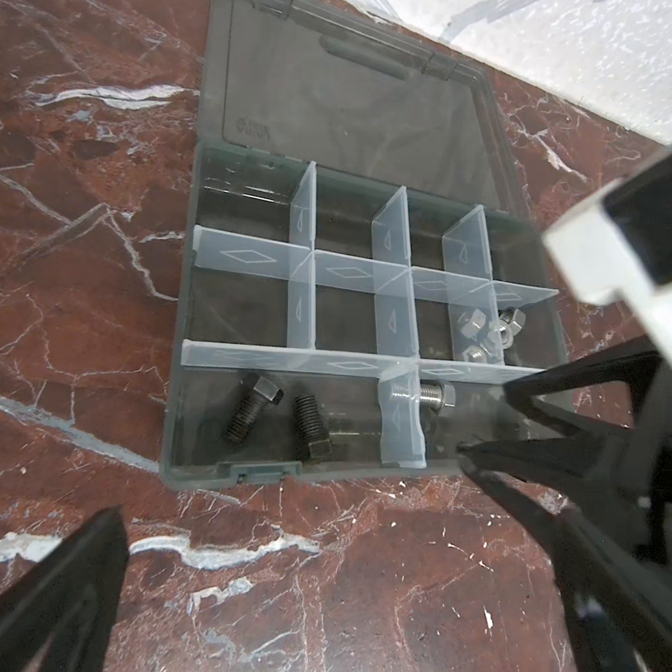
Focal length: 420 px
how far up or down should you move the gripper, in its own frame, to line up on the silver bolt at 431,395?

12 cm down

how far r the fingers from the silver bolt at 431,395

~23 cm

